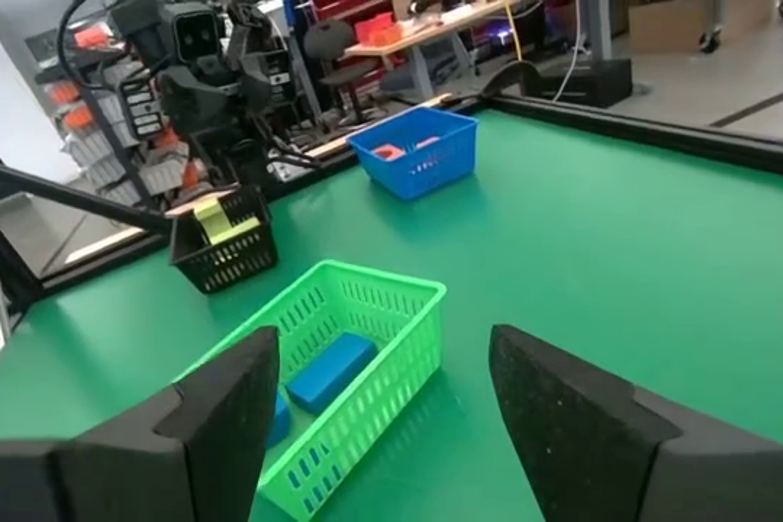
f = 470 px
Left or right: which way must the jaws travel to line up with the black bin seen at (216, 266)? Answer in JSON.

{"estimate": "left"}

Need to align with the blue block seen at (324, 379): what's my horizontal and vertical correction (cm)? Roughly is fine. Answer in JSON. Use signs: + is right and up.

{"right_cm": -2, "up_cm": -11}

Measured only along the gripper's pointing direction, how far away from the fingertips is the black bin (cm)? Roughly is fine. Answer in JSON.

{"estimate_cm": 34}

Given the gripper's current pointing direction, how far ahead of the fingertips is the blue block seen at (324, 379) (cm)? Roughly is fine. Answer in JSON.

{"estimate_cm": 15}

